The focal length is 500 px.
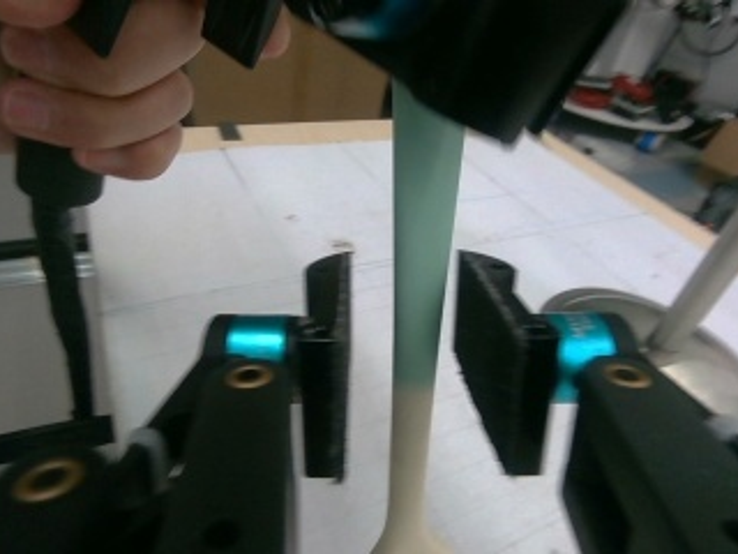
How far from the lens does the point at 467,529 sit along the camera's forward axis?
0.734 feet

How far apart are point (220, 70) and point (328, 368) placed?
1.928 meters

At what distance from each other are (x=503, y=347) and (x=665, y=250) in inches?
18.01

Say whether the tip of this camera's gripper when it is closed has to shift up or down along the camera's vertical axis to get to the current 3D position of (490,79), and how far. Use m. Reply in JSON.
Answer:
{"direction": "up", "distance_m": 0.031}

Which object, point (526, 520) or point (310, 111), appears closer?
point (526, 520)

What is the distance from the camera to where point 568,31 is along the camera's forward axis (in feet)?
0.192

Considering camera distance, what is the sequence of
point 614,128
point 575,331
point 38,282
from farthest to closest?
point 614,128 → point 38,282 → point 575,331

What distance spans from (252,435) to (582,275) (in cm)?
39.5

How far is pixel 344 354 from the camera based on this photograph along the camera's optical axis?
8.1 cm

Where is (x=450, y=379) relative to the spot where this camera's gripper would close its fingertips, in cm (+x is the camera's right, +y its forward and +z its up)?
(4.2, 18.1, -5.3)

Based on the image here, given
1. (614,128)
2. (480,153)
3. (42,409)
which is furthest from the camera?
(614,128)

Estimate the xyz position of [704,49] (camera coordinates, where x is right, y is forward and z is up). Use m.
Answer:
(1.973, 2.992, 1.338)

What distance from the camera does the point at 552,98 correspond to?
0.213 feet

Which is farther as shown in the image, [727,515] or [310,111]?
[310,111]

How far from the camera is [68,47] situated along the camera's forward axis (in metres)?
0.116

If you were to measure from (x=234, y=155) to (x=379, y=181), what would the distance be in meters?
0.140

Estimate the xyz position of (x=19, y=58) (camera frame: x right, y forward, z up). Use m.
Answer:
(-0.085, 0.118, 0.053)

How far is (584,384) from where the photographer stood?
6.8cm

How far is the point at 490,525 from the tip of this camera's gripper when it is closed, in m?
0.164

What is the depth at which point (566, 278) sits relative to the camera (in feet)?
1.306

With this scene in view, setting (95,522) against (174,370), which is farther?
(174,370)

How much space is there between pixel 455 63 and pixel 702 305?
0.966ft

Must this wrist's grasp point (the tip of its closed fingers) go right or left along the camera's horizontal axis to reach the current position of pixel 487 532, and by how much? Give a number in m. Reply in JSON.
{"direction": "right", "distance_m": 0.048}

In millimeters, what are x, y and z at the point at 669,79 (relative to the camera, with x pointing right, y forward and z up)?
(1765, 2981, 1159)

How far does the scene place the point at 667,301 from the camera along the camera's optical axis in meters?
0.397

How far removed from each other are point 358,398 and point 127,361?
0.126 metres

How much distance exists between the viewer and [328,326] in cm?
8.2
